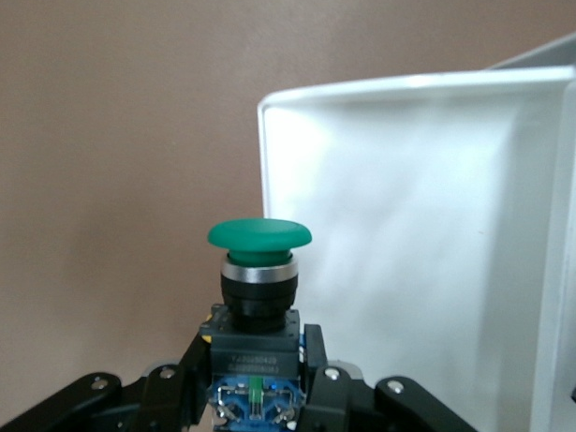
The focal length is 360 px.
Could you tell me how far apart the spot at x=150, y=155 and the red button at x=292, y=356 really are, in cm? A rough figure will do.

I can't answer that: there isn't a red button in the photo.

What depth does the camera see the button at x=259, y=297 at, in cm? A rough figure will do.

By my estimate, the button at x=259, y=297 is 13 cm from the camera.

